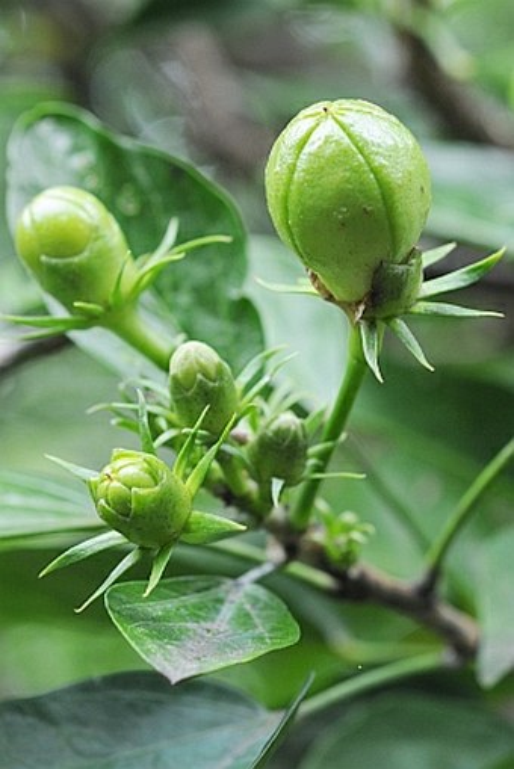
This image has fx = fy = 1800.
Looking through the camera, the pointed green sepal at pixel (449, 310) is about 9in away.
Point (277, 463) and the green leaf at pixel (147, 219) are 3in apart.
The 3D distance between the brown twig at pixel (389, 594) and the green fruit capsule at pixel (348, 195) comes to 4in.
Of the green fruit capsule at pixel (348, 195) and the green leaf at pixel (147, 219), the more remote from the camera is the green leaf.
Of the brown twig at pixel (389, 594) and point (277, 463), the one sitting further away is the brown twig at pixel (389, 594).
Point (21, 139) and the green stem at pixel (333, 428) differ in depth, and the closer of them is the green stem at pixel (333, 428).
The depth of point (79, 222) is 9in.
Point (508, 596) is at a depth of 12in.
